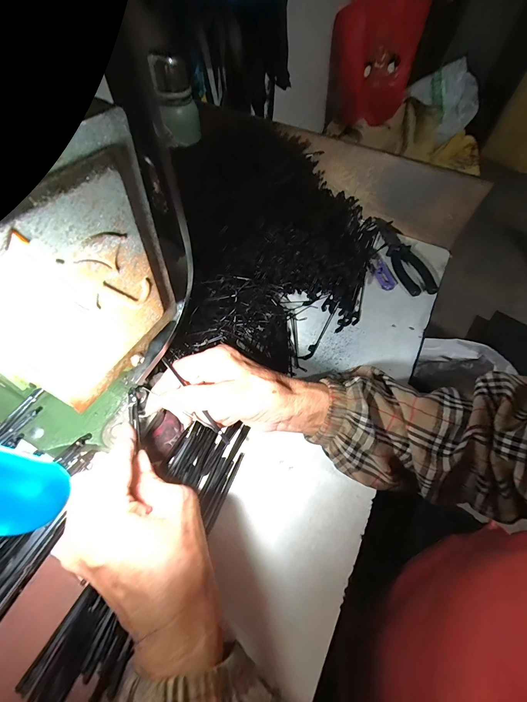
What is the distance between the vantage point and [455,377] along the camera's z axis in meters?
0.803

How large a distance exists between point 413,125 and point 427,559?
2.080m

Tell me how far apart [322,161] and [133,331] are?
50.4 cm

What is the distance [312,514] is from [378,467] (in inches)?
2.89

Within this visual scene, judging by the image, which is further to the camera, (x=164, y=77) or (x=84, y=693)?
(x=164, y=77)

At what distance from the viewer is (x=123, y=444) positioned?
0.745ft

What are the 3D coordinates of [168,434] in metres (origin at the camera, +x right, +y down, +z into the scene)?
(-0.096, 0.084, 0.306)

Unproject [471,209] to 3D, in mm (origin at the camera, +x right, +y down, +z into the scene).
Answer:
(321, -219, 468)

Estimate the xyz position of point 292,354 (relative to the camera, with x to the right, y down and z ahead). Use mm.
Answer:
(36, 4, 374)

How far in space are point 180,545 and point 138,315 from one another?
0.134 metres

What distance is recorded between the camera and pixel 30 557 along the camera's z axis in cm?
24.7

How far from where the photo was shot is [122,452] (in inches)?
8.65

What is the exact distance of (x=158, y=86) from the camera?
1.648 feet

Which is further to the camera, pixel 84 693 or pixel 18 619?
pixel 18 619

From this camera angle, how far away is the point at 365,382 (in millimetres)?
265

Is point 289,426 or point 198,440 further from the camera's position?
point 198,440

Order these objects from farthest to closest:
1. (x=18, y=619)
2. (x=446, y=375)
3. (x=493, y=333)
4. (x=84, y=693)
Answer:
(x=493, y=333), (x=446, y=375), (x=18, y=619), (x=84, y=693)

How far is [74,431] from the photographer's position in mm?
286

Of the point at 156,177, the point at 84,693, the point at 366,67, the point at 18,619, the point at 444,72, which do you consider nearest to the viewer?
the point at 156,177

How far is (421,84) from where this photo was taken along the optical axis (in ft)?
5.819

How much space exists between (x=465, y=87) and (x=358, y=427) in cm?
241.8

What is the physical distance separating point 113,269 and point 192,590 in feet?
0.566

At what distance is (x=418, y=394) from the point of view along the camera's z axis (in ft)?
0.886
